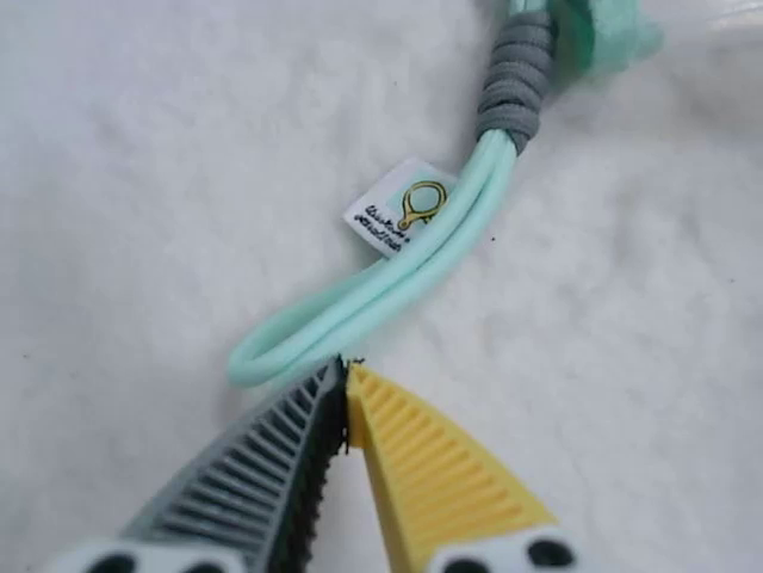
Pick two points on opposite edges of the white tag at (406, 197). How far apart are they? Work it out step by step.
Actual size ~ 3.2 cm
Opposite edges: (362, 239), (438, 169)
Size in pixels = sqrt((438 - 362)**2 + (239 - 169)**2) = 103 px
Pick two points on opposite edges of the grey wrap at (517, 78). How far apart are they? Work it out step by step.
Actual size ~ 1.9 cm
Opposite edges: (487, 71), (548, 86)
Size in pixels = sqrt((548 - 487)**2 + (86 - 71)**2) = 63 px
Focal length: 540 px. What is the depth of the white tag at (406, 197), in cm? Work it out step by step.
Distance = focal length * actual size / size in pixels = 540 * 3.2 / 103 = 16.8 cm
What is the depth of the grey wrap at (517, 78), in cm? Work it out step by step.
Distance = focal length * actual size / size in pixels = 540 * 1.9 / 63 = 16.3 cm
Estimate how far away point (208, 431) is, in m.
0.161
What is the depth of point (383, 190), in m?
0.170
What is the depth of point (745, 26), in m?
0.157
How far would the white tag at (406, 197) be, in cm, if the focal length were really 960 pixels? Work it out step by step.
Distance = focal length * actual size / size in pixels = 960 * 3.2 / 103 = 29.8 cm
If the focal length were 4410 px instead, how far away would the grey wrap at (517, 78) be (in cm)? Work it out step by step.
Distance = focal length * actual size / size in pixels = 4410 * 1.9 / 63 = 133.0 cm
